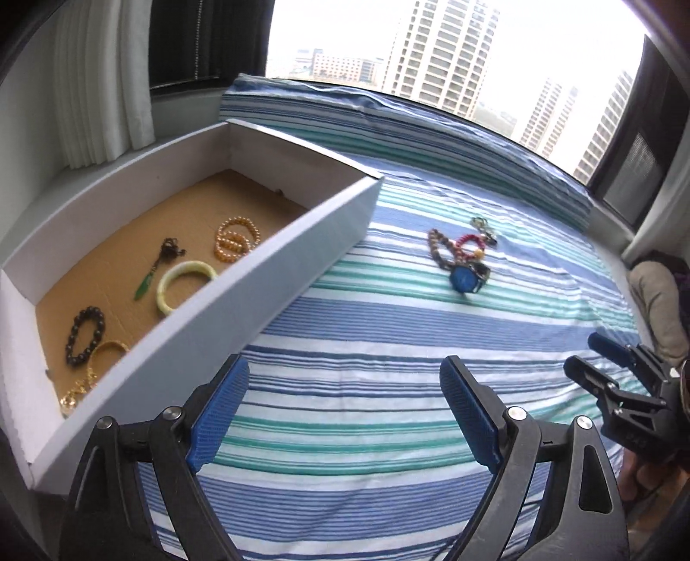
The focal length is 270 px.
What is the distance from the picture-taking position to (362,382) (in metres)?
0.249

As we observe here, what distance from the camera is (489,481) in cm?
19.0

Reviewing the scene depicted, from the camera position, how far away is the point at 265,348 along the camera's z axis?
0.830 feet

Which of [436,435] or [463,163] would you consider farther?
[463,163]

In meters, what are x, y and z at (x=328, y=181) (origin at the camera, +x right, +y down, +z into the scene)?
(-0.019, -0.142, 0.342)

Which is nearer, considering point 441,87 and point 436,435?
point 436,435

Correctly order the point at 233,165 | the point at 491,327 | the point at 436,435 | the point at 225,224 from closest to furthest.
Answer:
the point at 436,435 < the point at 491,327 < the point at 225,224 < the point at 233,165

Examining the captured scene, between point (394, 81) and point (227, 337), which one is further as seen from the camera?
point (394, 81)

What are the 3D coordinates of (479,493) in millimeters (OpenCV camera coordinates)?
(141, 212, 182)

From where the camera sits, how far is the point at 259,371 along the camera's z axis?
0.778ft

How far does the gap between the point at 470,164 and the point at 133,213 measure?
745 mm

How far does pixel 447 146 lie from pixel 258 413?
2.183ft

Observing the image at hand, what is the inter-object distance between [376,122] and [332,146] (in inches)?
4.69

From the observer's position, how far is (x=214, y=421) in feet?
0.245

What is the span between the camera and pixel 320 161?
0.328 m

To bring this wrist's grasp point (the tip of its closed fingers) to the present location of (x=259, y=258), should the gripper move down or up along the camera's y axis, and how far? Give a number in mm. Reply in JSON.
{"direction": "up", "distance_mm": 55}

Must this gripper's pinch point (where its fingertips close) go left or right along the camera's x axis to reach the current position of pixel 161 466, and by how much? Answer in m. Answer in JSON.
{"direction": "left", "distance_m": 0.046}

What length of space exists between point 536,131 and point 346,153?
0.704 m

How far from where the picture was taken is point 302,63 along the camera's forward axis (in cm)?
54.6

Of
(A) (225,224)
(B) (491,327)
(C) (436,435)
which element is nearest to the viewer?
(C) (436,435)

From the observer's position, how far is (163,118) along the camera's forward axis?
0.492 metres

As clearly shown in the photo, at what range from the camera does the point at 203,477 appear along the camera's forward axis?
16.1 centimetres

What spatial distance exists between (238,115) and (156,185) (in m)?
0.304

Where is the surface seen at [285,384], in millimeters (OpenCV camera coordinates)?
(-53, 93, 234)

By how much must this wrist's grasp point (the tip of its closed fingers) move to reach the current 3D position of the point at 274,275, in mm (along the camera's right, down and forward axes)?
(-58, -43, 92)

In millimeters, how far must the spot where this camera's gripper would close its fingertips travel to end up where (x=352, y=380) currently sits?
130

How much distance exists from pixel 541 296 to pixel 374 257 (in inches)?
12.72
